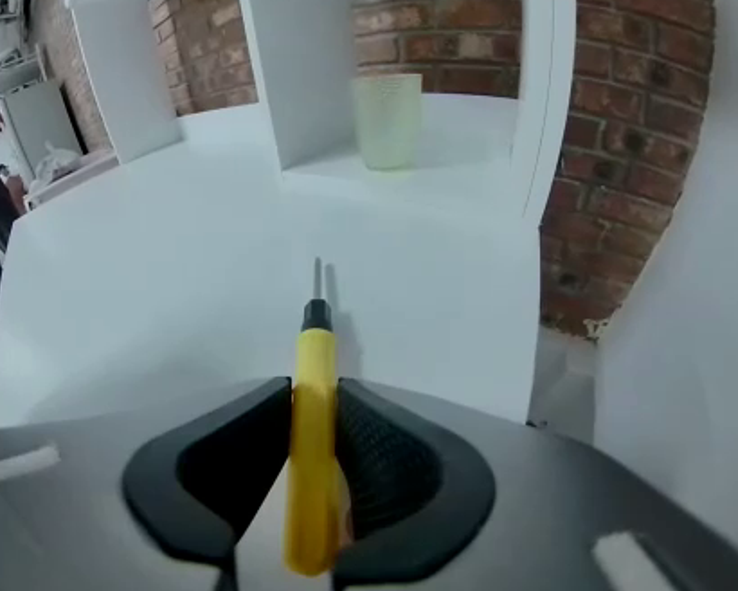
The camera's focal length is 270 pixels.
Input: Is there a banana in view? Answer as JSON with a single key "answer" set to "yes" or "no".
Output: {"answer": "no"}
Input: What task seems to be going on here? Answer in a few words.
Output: Moving a held tool, perhaps toward the cup.
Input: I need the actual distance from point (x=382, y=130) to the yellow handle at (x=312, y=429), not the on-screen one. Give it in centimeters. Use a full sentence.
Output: Taking depth into account, point (x=382, y=130) and the yellow handle at (x=312, y=429) are 27.2 centimetres apart.
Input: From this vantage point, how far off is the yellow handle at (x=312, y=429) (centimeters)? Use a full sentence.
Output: Relative to the camera, the yellow handle at (x=312, y=429) sits at a depth of 10.6 centimetres.
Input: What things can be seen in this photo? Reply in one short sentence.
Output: A gripper holding a screwdriver, a cup, a white surface with upright panels, and brick walls.
